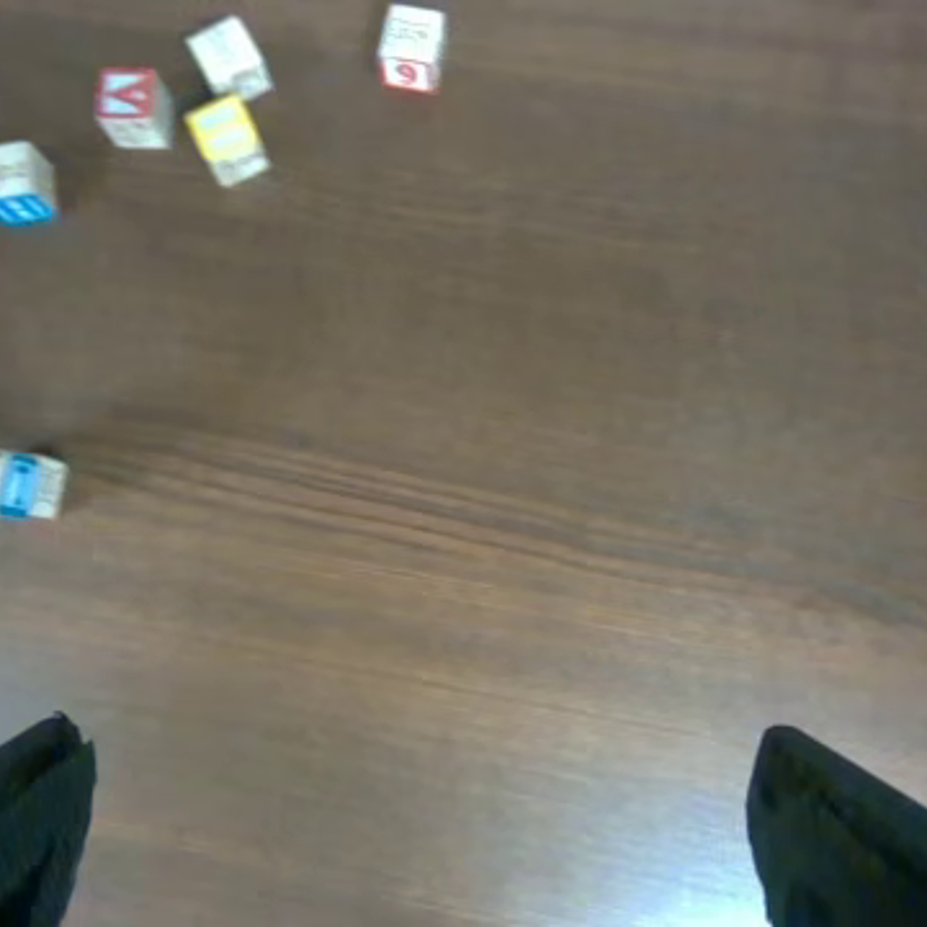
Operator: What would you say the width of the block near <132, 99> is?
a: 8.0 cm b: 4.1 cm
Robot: b
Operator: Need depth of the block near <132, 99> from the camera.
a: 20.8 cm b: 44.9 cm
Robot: b
